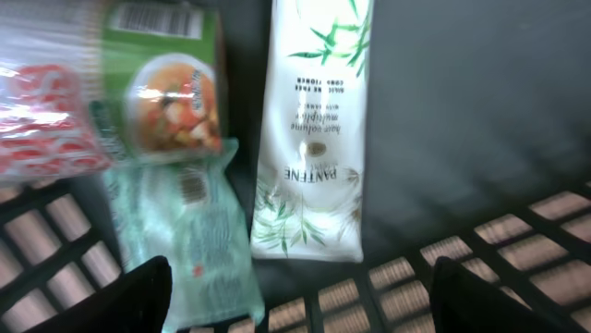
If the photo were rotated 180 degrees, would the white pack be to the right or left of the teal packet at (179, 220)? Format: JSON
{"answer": "left"}

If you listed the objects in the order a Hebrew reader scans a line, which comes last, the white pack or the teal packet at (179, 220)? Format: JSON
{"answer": "the teal packet"}

